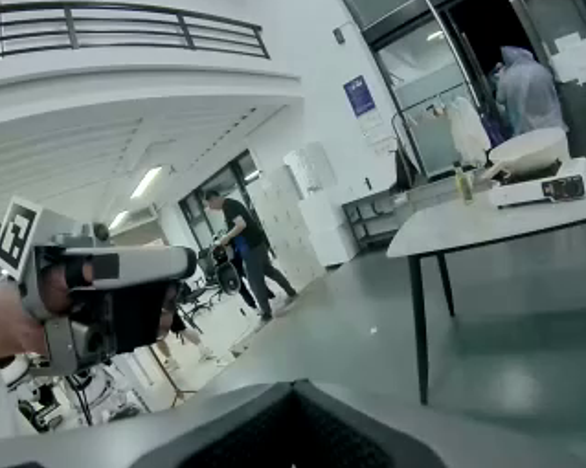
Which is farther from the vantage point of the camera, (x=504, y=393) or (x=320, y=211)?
(x=320, y=211)

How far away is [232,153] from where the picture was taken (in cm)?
475.1

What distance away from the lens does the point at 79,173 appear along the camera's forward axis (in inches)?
123.16

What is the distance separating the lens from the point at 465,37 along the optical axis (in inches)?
100.06

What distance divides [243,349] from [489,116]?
11.972ft

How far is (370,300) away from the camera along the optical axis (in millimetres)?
2441

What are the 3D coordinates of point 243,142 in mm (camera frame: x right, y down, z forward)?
(-844, -1575, 4620)

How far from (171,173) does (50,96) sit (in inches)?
106.53

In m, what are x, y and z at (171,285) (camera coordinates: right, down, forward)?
(-0.102, 0.043, 0.221)

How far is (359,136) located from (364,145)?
0.459 feet

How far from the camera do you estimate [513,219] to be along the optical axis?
755 mm

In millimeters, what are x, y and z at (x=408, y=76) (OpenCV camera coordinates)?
(1454, -2009, 3134)

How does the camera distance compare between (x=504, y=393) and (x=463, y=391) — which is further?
(x=463, y=391)

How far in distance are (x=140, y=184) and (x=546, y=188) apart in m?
4.635

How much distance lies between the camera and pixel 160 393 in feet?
8.604

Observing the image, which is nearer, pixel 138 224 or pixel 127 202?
pixel 127 202

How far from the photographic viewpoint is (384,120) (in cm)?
323.7

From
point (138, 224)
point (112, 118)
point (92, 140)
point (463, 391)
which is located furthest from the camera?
point (138, 224)

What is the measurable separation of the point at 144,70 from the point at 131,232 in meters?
3.975

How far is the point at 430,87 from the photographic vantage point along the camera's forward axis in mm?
2999

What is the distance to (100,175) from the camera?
3558 millimetres

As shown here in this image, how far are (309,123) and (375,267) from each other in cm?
219.2

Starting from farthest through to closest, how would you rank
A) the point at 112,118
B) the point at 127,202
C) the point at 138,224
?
the point at 138,224 > the point at 127,202 > the point at 112,118
